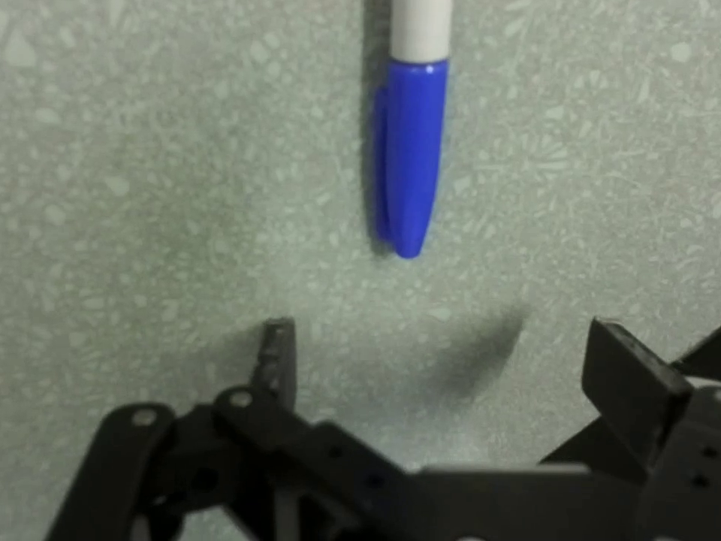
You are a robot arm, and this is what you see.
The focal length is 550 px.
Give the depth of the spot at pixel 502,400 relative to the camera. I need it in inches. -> The depth is 8.2 inches.
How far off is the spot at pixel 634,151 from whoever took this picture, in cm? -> 15.5 centimeters.
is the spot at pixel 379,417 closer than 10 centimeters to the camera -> No.
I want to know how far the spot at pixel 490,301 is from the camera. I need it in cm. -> It's 17.6 centimeters away.
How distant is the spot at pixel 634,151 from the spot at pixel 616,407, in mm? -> That's roughly 69 millimeters.
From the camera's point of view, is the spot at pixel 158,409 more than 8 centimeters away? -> Yes.
